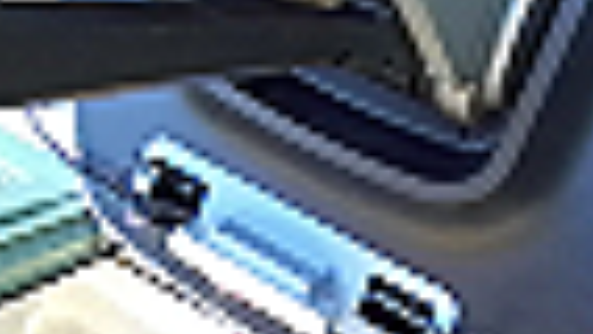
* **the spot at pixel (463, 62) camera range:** 28.1 cm
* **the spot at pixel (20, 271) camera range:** 78.4 cm
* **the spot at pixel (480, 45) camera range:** 28.2 cm
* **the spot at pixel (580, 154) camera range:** 35.3 cm
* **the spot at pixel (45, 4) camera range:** 15.3 cm
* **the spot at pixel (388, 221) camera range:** 39.5 cm
